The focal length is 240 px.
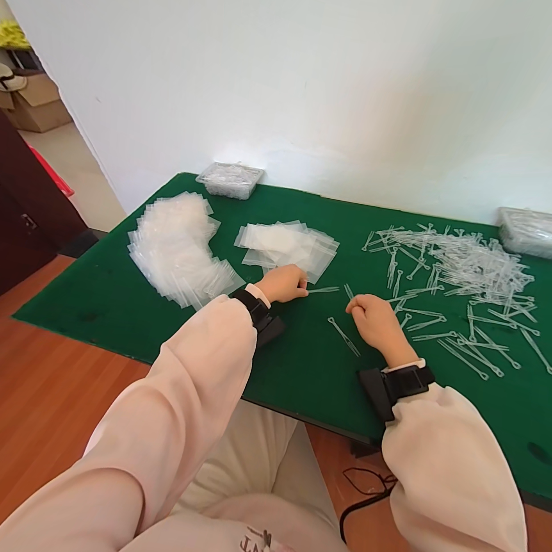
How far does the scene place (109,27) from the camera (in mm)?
616

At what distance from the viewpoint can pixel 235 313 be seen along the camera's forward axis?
1.193 feet

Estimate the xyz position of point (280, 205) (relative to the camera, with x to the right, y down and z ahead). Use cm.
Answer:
(1.2, -20.5, 69.1)

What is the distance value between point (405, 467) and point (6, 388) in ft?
5.244

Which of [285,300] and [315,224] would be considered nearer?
[285,300]

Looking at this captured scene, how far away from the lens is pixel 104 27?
2.011ft

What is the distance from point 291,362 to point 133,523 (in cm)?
33.3

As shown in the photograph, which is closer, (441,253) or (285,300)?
(285,300)

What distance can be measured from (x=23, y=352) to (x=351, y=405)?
1549 mm

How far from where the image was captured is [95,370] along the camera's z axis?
1.187 m

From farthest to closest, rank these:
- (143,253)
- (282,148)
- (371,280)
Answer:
(282,148)
(371,280)
(143,253)

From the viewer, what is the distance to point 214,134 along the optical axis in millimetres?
859

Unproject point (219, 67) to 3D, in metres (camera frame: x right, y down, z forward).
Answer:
(-0.168, -0.617, 0.708)

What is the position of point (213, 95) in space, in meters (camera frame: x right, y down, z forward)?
(-0.196, -0.570, 0.755)

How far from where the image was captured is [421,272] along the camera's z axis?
54.9cm

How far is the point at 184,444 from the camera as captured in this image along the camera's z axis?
0.297 meters

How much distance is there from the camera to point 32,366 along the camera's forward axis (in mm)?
1139

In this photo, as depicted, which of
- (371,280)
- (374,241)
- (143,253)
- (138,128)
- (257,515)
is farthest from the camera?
(138,128)

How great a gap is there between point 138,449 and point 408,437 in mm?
314

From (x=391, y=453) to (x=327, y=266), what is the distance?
35.5 cm

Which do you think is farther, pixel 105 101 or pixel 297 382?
pixel 105 101

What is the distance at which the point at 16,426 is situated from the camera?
101.5 centimetres

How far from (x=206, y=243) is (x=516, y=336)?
653 millimetres
